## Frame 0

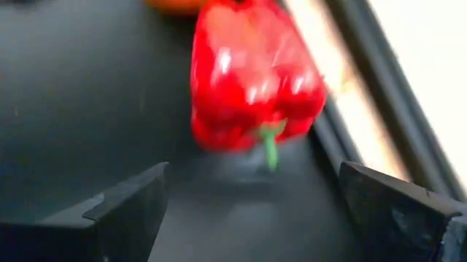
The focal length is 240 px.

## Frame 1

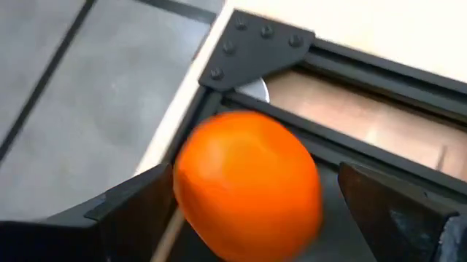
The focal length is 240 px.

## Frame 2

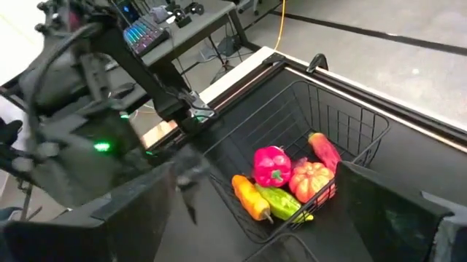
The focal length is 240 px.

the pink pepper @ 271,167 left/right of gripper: right
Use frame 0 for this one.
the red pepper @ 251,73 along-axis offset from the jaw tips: 1.0 cm
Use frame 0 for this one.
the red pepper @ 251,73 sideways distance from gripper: left: 0.5 cm
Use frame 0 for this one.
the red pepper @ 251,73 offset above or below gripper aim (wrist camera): up: 4.3 cm
